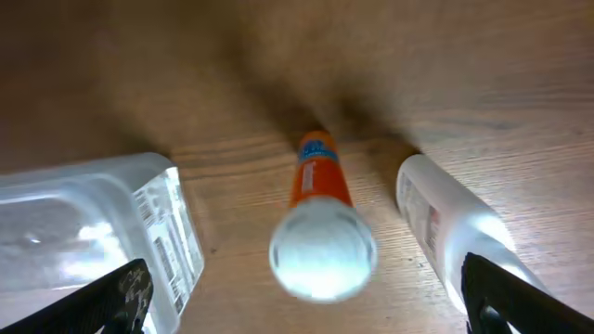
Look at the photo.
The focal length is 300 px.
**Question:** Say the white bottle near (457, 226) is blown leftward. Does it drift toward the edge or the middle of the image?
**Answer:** the middle

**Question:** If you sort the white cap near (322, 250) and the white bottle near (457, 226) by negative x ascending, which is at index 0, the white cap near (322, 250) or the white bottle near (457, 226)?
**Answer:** the white bottle

